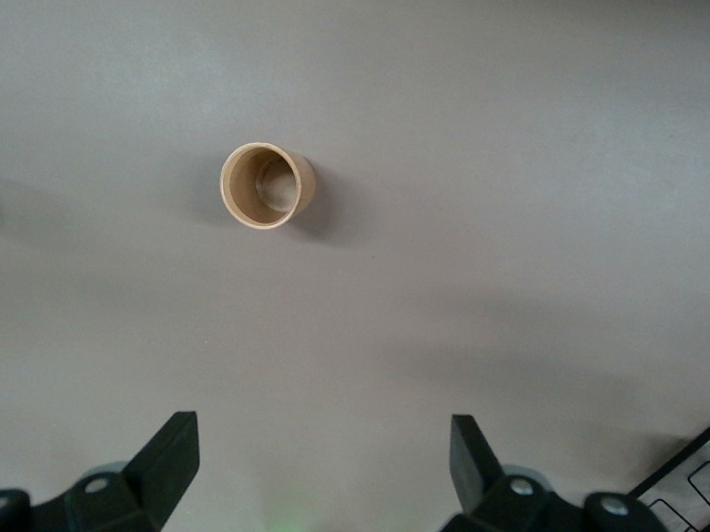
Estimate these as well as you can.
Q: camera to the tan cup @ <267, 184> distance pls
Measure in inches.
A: The camera sees the tan cup @ <267, 184> at a depth of 20.9 inches.
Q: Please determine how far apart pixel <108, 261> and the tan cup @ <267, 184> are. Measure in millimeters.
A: The distance from pixel <108, 261> to the tan cup @ <267, 184> is 242 millimeters.
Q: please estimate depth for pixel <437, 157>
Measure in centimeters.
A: Pixel <437, 157> sits 53.1 centimeters from the camera.
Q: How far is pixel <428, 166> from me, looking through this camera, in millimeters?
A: Pixel <428, 166> sits 533 millimeters from the camera.
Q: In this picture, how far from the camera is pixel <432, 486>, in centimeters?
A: The estimated depth of pixel <432, 486> from the camera is 63.7 centimeters.
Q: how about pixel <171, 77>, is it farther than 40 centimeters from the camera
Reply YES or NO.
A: YES
